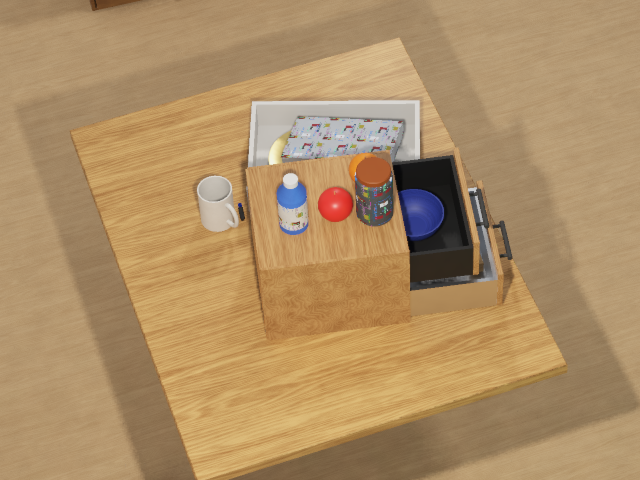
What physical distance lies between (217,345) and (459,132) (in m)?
1.563

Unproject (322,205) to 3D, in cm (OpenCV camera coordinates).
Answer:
(0.5, -7.1, 436.9)

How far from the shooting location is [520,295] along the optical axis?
457.7 cm

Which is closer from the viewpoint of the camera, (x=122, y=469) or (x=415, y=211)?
(x=415, y=211)

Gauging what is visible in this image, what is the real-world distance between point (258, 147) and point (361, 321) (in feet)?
1.836

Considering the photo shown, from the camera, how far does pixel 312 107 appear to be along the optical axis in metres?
4.845

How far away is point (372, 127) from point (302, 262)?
21.66 inches

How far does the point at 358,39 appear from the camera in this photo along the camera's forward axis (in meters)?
6.105

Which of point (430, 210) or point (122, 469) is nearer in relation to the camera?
point (430, 210)

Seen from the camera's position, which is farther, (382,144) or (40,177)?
(40,177)

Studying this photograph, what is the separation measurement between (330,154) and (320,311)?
0.414 metres

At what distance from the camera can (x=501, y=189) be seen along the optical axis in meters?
5.744

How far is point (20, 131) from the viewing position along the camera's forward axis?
594.1 centimetres

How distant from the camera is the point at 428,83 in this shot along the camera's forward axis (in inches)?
235.83

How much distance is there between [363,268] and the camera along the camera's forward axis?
14.355 ft

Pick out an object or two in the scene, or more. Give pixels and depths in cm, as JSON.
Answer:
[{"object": "book", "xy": [340, 138], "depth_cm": 475.9}, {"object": "bowl", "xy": [420, 213], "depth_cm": 455.4}]

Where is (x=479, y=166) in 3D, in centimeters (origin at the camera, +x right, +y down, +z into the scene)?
(43.3, -19.9, 579.7)

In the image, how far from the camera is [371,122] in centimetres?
480.0
